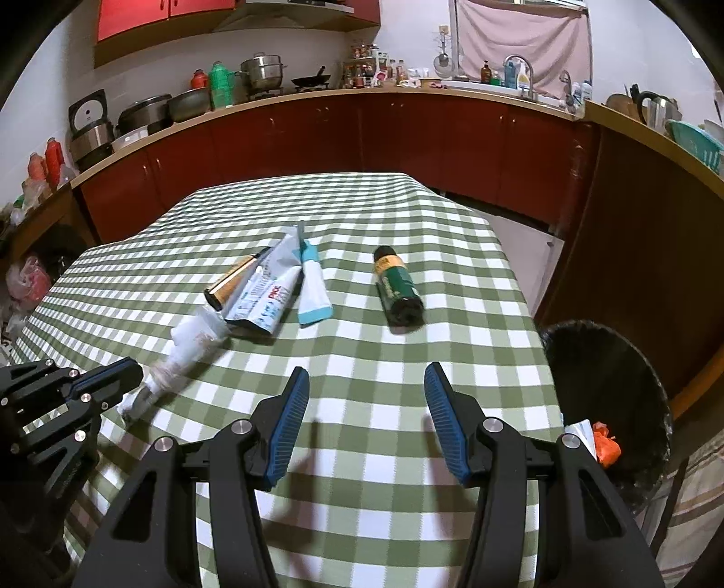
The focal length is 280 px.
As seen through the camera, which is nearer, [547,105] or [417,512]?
[417,512]

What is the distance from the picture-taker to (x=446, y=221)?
11.02 inches

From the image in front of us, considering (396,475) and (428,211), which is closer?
(396,475)

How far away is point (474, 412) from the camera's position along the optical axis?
0.084 m

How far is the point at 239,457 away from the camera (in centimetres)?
6.2

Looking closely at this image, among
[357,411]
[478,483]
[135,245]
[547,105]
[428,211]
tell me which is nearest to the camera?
[478,483]

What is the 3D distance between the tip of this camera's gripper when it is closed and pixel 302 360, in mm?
54

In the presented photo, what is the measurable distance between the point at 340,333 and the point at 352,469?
0.085 meters

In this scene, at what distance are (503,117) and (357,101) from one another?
3.309 ft

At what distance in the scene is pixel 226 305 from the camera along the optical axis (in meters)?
0.178

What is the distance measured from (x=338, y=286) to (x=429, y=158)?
1727mm

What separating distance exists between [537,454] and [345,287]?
16.9 centimetres

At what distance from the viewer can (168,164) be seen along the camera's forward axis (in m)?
0.886

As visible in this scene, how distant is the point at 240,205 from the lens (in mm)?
415

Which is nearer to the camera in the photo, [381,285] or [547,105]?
[381,285]

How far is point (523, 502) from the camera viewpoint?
0.045m

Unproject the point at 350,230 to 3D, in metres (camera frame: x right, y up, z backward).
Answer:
(-0.016, 0.074, -0.273)

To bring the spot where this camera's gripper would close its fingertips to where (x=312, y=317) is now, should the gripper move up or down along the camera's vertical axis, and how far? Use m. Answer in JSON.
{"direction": "up", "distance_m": 0.028}

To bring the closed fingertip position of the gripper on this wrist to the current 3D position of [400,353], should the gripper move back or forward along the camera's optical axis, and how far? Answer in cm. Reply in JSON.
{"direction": "forward", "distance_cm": 3.5}

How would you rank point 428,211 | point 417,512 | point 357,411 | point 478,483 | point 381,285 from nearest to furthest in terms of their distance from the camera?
point 478,483 → point 417,512 → point 357,411 → point 381,285 → point 428,211

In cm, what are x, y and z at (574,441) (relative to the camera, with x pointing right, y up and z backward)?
(6.5, -4.3, -6.1)

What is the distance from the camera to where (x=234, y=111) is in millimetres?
1012

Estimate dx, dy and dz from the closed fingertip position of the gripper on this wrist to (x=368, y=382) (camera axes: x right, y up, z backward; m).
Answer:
(0.000, -0.007, -0.021)

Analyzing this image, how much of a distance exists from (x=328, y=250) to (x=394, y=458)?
183mm

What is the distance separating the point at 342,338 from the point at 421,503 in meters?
0.106

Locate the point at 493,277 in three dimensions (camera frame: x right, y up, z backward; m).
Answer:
(0.103, 0.022, -0.210)

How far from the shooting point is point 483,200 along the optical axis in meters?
1.561
